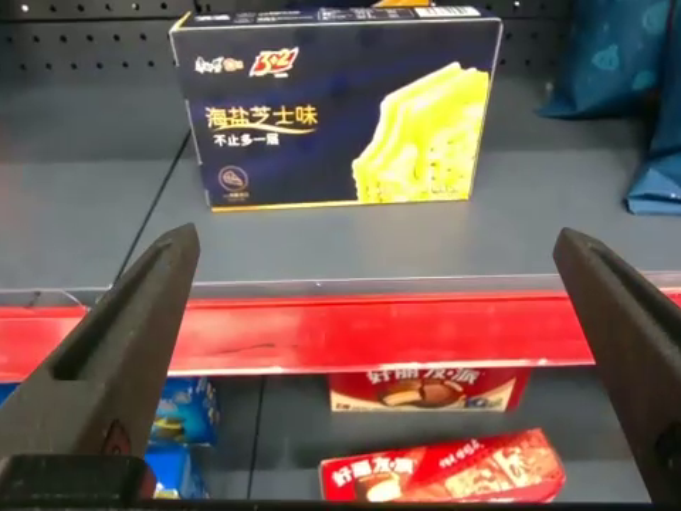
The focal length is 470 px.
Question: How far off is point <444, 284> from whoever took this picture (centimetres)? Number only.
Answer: 26.1

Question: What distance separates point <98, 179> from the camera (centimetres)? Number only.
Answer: 34.6

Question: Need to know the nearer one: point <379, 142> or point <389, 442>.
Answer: point <379, 142>

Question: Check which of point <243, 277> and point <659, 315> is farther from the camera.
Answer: point <243, 277>

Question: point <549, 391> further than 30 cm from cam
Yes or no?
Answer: Yes

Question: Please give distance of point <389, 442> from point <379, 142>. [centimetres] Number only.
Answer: 49.0

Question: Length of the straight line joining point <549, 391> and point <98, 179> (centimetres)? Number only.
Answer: 66.8

